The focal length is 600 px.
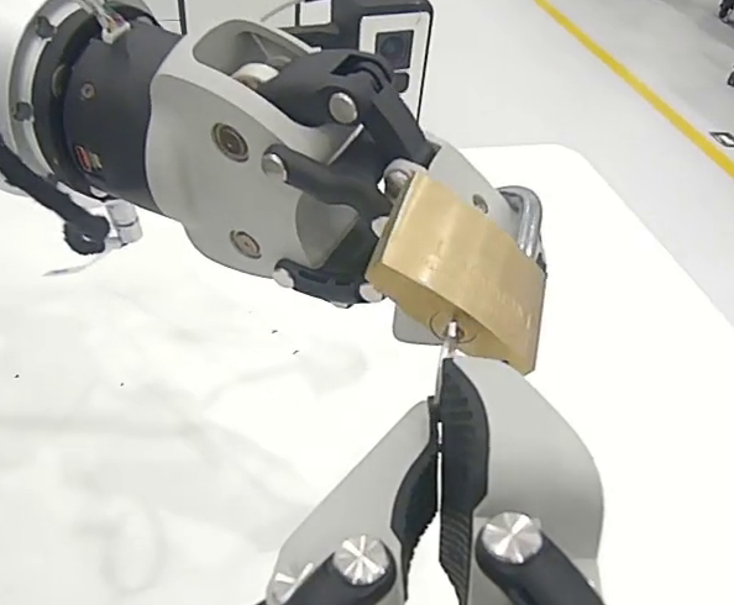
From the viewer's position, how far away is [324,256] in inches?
7.84

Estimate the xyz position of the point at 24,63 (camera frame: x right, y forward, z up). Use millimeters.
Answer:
(-103, 190, 72)

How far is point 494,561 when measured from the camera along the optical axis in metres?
0.08

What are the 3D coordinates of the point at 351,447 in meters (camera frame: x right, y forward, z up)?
(-0.006, 0.346, -0.085)

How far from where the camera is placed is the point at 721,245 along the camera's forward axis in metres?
1.89

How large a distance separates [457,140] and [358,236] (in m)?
2.13

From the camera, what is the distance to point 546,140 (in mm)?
2292

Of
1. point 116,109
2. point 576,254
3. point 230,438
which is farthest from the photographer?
point 576,254

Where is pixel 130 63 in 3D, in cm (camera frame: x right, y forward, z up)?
(-6.9, 18.7, 7.1)

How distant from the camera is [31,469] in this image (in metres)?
0.33

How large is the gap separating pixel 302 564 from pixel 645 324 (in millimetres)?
428

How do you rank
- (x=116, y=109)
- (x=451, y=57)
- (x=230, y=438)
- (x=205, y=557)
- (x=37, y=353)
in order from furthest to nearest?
(x=451, y=57), (x=37, y=353), (x=230, y=438), (x=205, y=557), (x=116, y=109)

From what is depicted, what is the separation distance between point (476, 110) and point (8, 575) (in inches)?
94.25

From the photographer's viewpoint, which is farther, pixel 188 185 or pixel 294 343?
pixel 294 343

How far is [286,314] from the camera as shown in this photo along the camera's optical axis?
0.42m

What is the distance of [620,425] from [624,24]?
3622 mm

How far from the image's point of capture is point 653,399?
1.275 feet

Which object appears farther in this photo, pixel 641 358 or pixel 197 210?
pixel 641 358

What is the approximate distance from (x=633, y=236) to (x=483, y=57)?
2522mm

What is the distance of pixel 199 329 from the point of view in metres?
0.41

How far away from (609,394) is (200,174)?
0.31 m

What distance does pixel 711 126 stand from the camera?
2.53 metres

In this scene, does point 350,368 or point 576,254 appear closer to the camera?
point 350,368
